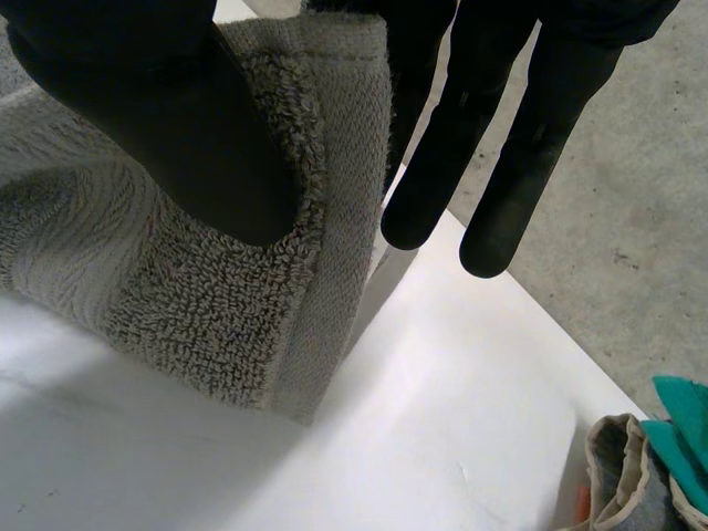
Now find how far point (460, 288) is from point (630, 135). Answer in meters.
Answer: 0.276 meters
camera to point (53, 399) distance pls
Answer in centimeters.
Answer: 13.5 centimeters
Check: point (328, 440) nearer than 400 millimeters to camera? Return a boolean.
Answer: True
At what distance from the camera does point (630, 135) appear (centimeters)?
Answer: 48.2 centimeters
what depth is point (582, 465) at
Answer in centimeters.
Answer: 32.7 centimeters
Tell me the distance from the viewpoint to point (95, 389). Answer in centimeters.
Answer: 14.4 centimeters
